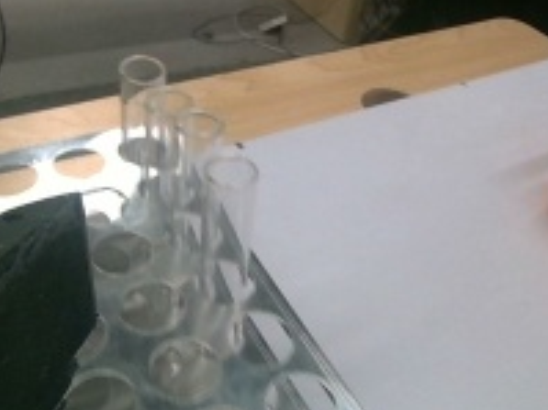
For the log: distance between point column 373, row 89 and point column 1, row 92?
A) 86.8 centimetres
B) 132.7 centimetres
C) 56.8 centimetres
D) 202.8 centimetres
B)
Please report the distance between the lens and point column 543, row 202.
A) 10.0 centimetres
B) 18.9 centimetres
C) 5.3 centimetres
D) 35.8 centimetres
D)
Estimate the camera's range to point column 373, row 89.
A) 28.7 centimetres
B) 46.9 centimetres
B)
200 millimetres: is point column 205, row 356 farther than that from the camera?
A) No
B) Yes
A)
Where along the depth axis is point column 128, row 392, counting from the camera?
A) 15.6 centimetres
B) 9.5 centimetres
A)
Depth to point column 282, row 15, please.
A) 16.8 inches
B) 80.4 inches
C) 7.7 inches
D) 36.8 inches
B)
